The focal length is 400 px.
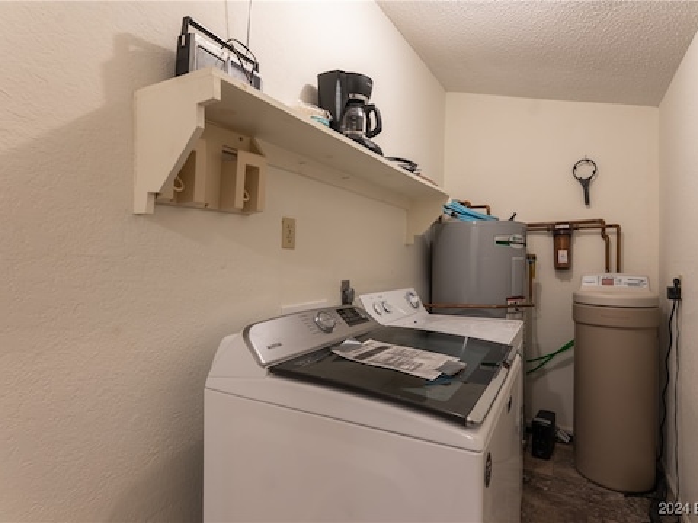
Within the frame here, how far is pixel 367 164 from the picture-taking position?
155 centimetres

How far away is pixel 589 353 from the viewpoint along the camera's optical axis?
7.13 ft

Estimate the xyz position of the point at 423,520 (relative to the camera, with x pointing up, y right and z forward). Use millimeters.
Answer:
(-498, 146, 767)

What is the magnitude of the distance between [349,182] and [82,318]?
3.70 ft

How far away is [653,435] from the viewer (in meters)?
2.05

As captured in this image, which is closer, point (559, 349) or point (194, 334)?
point (194, 334)

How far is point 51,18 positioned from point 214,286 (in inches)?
27.1

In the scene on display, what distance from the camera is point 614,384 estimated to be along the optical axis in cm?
208

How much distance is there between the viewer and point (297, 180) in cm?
148

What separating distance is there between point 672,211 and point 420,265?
1407mm

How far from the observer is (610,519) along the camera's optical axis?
1863 millimetres

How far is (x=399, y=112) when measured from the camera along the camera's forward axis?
2270mm

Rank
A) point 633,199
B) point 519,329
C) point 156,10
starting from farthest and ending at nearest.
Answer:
point 633,199 → point 519,329 → point 156,10

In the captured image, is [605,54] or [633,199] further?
[633,199]

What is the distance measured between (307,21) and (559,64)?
1.56m

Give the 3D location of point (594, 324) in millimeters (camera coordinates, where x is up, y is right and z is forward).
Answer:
(-348, 1353, 2152)

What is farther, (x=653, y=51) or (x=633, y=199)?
(x=633, y=199)

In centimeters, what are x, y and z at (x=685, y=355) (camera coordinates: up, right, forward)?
(-44, 157, 180)

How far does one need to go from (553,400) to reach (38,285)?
118 inches

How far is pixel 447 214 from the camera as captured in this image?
247cm

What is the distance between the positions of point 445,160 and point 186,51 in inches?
95.3

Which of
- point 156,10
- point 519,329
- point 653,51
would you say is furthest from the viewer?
point 653,51

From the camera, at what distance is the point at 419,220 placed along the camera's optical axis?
2.32 metres
